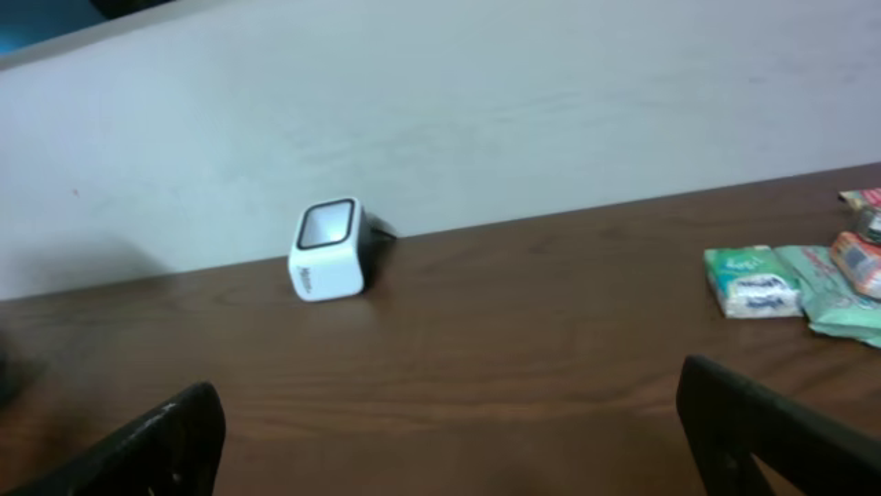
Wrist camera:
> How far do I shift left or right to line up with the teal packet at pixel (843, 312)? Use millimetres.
293 to the right
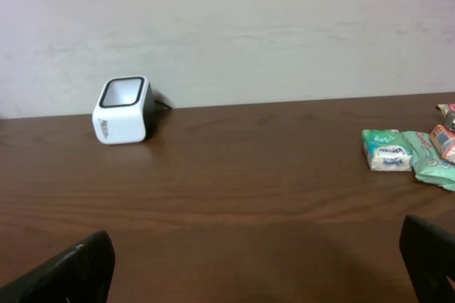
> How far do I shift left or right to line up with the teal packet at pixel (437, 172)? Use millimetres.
232 to the right
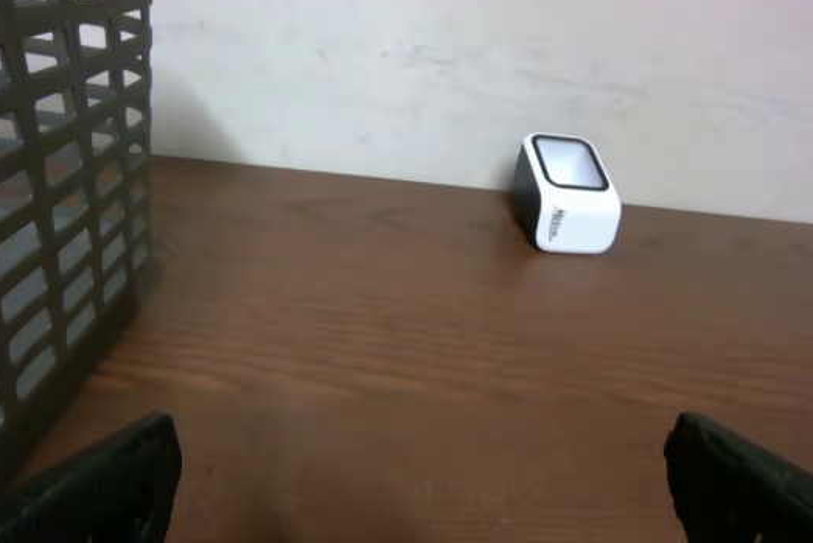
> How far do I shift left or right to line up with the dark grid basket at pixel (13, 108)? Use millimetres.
144 to the left
